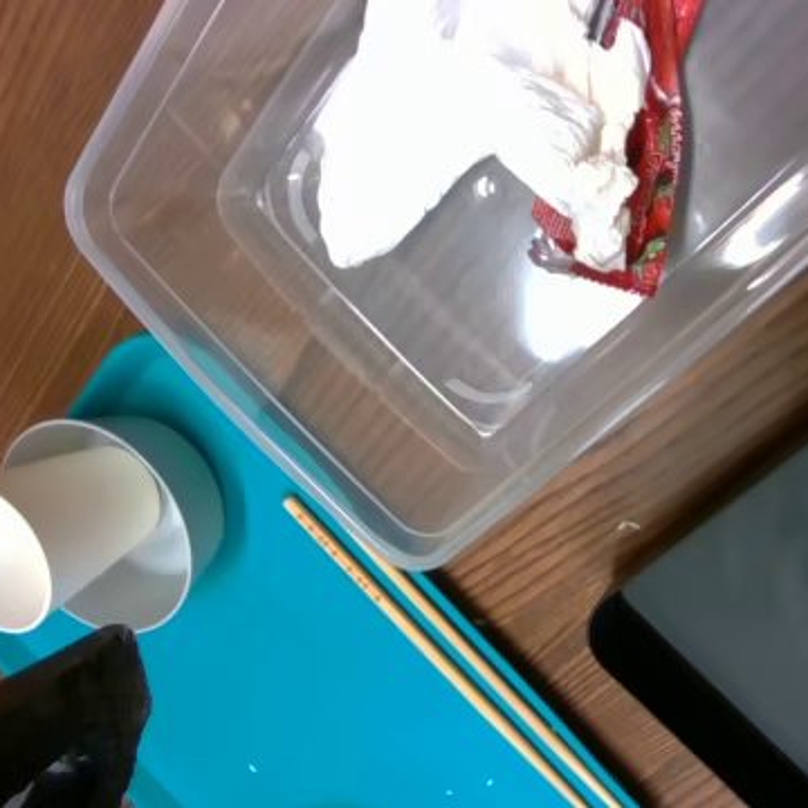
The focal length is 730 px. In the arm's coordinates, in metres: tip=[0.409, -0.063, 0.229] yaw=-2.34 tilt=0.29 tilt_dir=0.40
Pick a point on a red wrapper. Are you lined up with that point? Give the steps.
Red wrapper: at (658, 144)
Where the gripper would land: (636, 319)
Gap right in the image ≈ 0.005 m
Gap up in the image ≈ 0.069 m
Image right, in the arm's axes = (cos(yaw), sin(yaw)) = (cos(-2.34), sin(-2.34)) = (-0.696, -0.718)
Image up, in the arm's axes = (-sin(yaw), cos(yaw)) = (0.718, -0.696)
Move = gap right × image right + gap up × image up = 0.005 × (-0.696, -0.718) + 0.069 × (0.718, -0.696) = (0.046, -0.052) m
New position = tip + move = (0.409, -0.063) + (0.046, -0.052) = (0.455, -0.115) m
Length of the move = √(0.046² + (-0.052)²) = 0.069 m
Lined up (within 0.02 m)? 0.069 ≥ 0.02, so no
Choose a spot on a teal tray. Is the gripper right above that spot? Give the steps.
Teal tray: at (308, 714)
Where the gripper would land: (636, 319)
Gap right in the image ≈ -0.175 m
Gap up in the image ≈ -0.250 m
Image right, in the arm's axes = (cos(yaw), sin(yaw)) = (cos(-2.34), sin(-2.34)) = (-0.696, -0.718)
Image up, in the arm's axes = (-sin(yaw), cos(yaw)) = (0.718, -0.696)
Move = gap right × image right + gap up × image up = -0.175 × (-0.696, -0.718) + (-0.250) × (0.718, -0.696) = (-0.058, 0.300) m
New position = tip + move = (0.409, -0.063) + (-0.058, 0.300) = (0.351, 0.237) m
Length of the move = √((-0.058)² + 0.300²) = 0.306 m
Lined up (within 0.02 m)? 0.306 ≥ 0.02, so no
